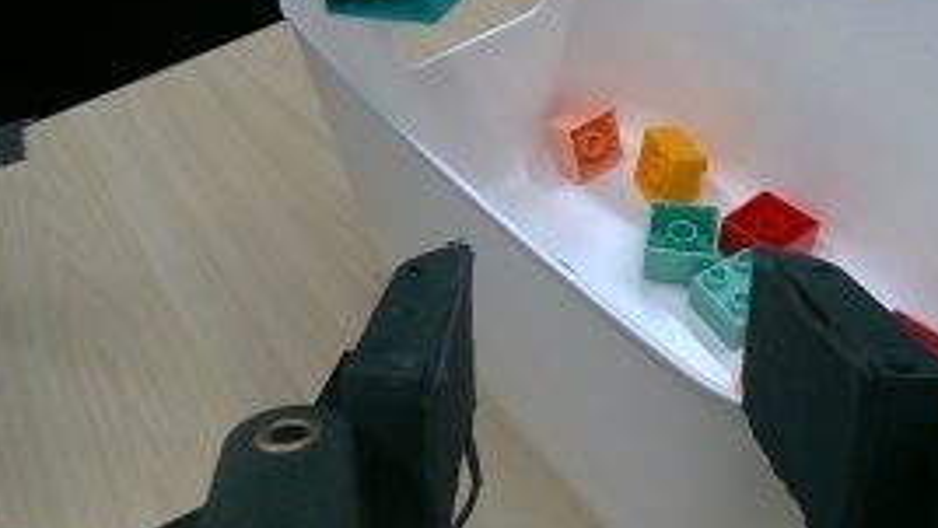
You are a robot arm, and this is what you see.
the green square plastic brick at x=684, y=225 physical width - 3.0 cm
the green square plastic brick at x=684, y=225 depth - 34.6 cm
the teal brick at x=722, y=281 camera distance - 32.3 cm
